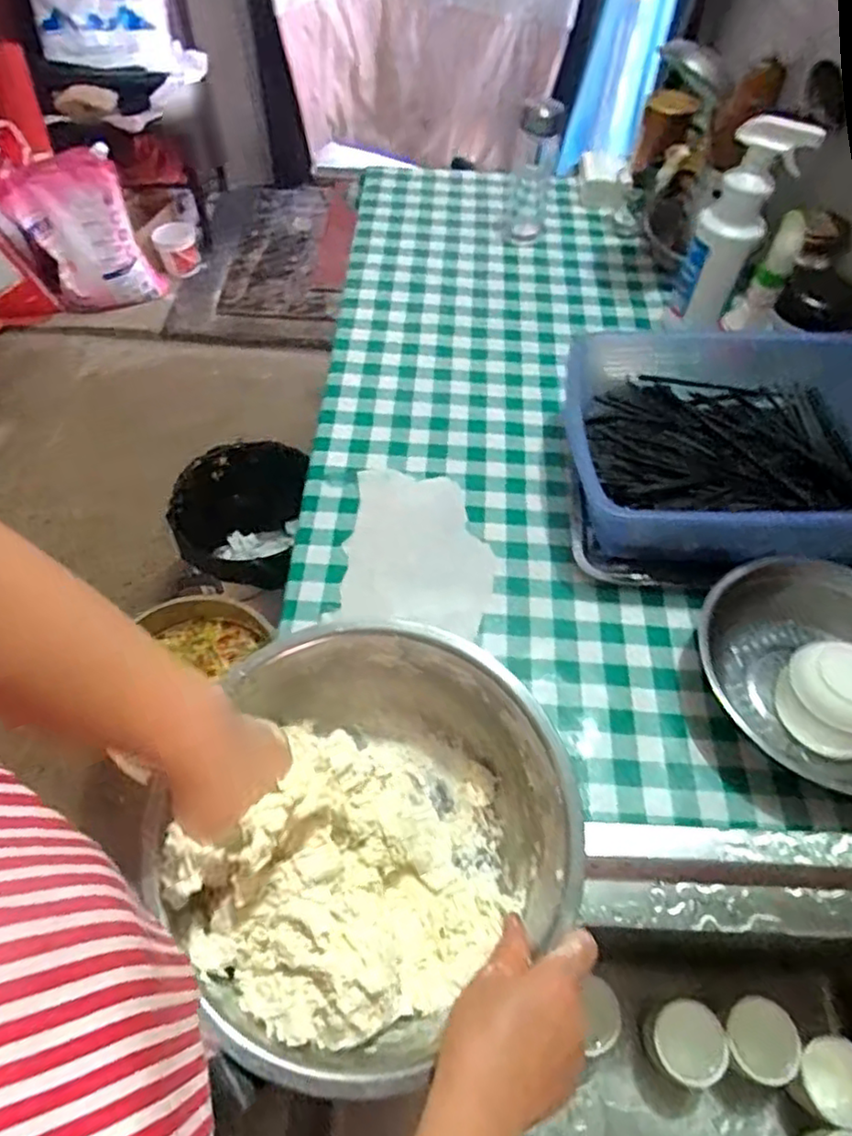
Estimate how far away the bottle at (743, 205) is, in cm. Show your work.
Edge pixels: (792, 118), (677, 322)
True size ≈ 31.3 cm
Size in the image = √((792 − 677)² + (322 − 118)²) = 234 px
Focal length ≈ 670 px
Distance = focal length × true size / size in the image = 670 × 31.3 / 234 = 89.6 cm
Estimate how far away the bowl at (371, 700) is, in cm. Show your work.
Edge pixels: (362, 622), (362, 1102)
True size ≈ 33.9 cm
Size in the image = 1102 − 622 = 480 px
Distance = focal length × true size / size in the image = 670 × 33.9 / 480 = 47.3 cm
